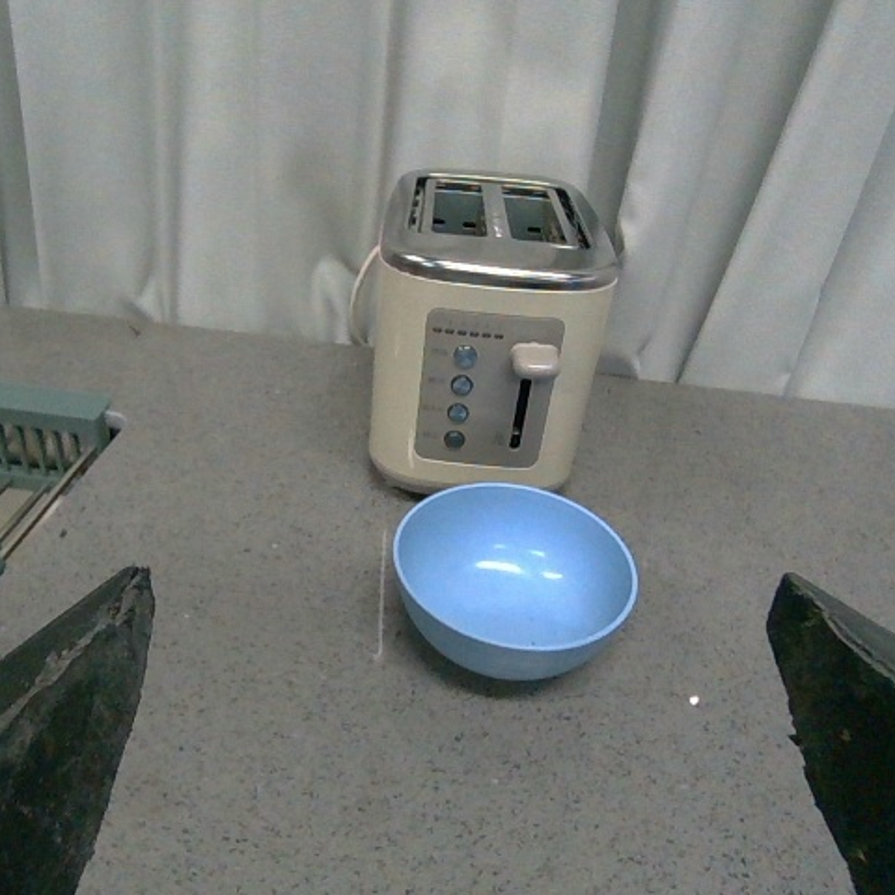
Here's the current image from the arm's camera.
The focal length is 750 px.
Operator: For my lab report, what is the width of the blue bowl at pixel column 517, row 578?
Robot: approximately 12.9 centimeters
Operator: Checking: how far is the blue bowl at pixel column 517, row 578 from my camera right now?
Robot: approximately 46.7 centimeters
